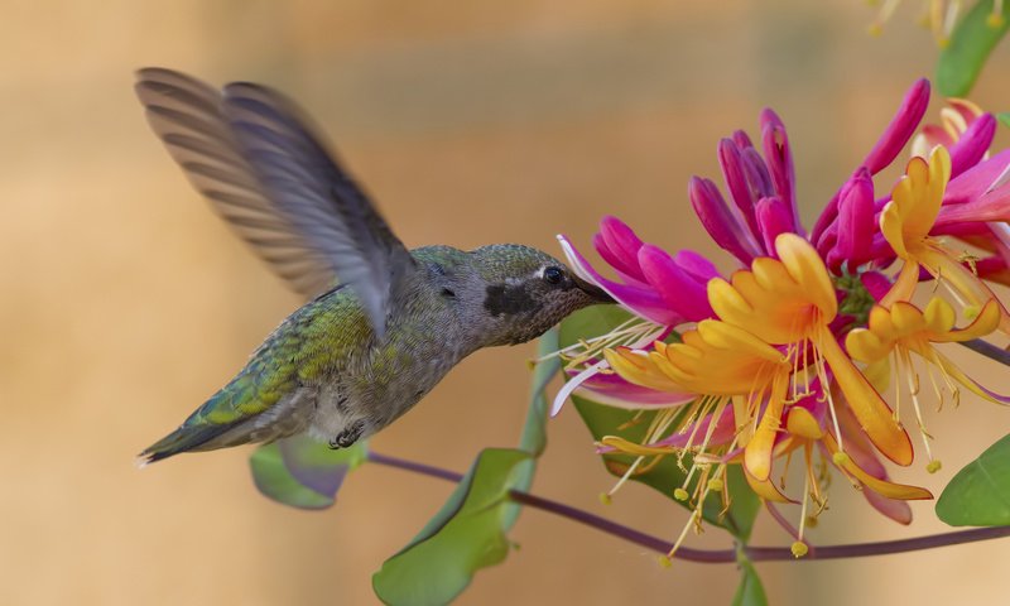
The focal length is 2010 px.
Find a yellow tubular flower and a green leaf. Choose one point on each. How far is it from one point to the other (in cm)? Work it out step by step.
Yellow tubular flower: pixel (807, 331), depth: about 35.2 cm
Green leaf: pixel (635, 432), depth: about 40.5 cm
Difference in the image plane: about 3.4 cm
Depth difference = 40.5 - 35.2 = 5.3 cm
Distance = sqrt(difference in the image plane^2 + depth difference^2) = sqrt(3.4^2 + 5.3^2) = 6.3 cm
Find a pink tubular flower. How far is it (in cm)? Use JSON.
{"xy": [647, 275], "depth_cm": 35.4}
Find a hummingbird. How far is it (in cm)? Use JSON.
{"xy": [340, 277], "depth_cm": 39.6}
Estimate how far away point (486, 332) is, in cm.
42.5
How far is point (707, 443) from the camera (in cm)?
37.4
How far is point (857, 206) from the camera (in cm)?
34.1
